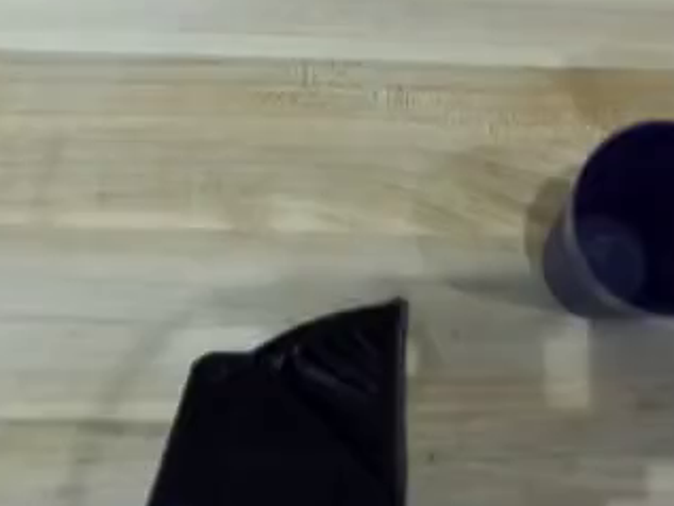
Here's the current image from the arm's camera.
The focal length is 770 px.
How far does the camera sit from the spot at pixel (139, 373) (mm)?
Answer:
The depth is 379 mm.
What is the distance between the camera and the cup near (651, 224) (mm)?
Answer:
The cup near (651, 224) sits about 359 mm away.
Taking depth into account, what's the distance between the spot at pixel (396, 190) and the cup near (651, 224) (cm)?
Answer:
Approximately 13 cm.
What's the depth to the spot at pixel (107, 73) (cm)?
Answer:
Depth: 41 cm.
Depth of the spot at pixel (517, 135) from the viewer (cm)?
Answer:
Approximately 40 cm.
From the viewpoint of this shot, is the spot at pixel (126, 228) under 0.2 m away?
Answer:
no
